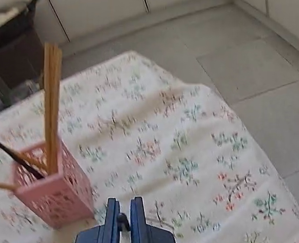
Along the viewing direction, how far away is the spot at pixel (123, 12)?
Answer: Somewhere near 1248 mm.
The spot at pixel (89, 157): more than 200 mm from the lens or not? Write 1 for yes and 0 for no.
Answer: 1
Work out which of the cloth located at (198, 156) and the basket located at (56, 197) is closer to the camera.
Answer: That would be the basket.
